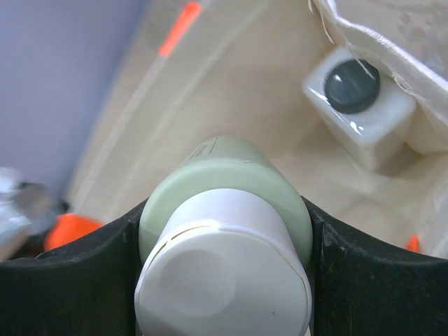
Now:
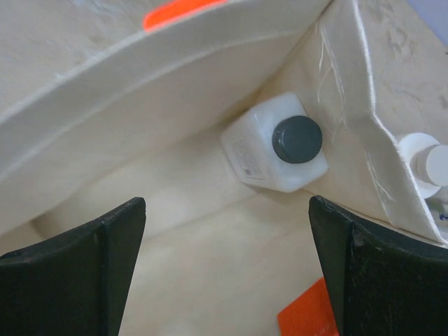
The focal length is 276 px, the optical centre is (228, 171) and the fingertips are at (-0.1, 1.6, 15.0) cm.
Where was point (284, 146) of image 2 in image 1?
[338, 100]
